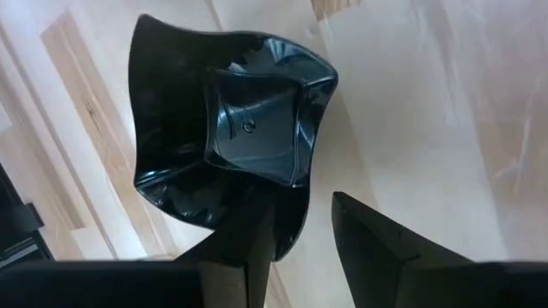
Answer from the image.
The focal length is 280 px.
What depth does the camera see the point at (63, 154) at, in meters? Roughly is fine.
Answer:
It's 0.23 meters away.
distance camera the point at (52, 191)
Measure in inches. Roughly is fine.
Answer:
I'd say 10 inches.
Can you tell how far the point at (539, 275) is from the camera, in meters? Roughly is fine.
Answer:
The point at (539, 275) sits about 0.04 meters away.
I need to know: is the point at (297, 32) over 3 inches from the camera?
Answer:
Yes
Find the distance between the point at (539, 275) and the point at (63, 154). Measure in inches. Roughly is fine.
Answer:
They're about 11 inches apart.
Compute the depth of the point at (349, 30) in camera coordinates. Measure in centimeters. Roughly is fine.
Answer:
Somewhere near 12 centimeters.
